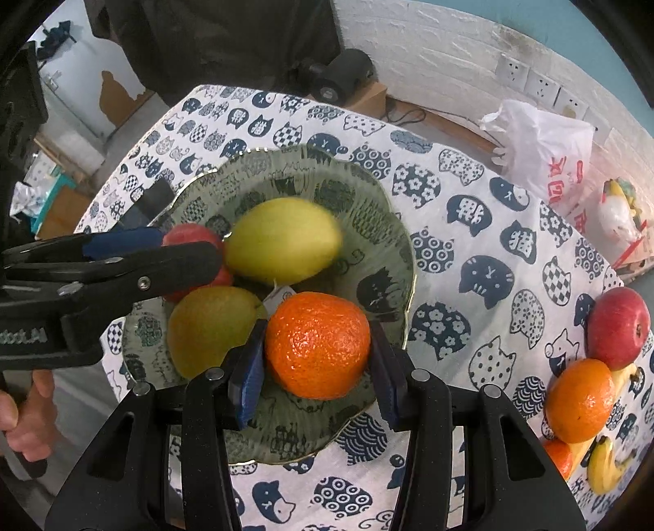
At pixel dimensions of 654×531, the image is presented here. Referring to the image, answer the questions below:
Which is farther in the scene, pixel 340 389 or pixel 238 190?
pixel 238 190

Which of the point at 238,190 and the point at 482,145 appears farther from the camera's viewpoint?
the point at 482,145

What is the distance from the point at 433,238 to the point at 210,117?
35.4cm

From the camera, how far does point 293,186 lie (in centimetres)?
23.8

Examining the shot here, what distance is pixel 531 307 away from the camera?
0.13 metres

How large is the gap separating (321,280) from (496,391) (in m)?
0.15

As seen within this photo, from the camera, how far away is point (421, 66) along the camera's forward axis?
1.699 ft

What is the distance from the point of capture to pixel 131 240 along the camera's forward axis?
0.12 metres

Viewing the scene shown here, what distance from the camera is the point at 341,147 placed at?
22.5 cm

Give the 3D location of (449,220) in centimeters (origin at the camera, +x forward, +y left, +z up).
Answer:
(17.5, -10.4, 3.4)

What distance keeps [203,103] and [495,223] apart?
0.46m

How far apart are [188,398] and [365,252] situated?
16.2 centimetres

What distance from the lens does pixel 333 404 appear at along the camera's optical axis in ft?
0.49

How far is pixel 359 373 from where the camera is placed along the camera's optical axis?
92mm

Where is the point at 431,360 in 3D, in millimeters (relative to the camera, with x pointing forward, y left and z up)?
(138, -72, -60)

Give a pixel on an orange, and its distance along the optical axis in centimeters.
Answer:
(319, 343), 8.9 centimeters

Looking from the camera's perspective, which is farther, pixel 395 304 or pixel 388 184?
pixel 388 184

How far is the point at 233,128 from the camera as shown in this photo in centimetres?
29.6
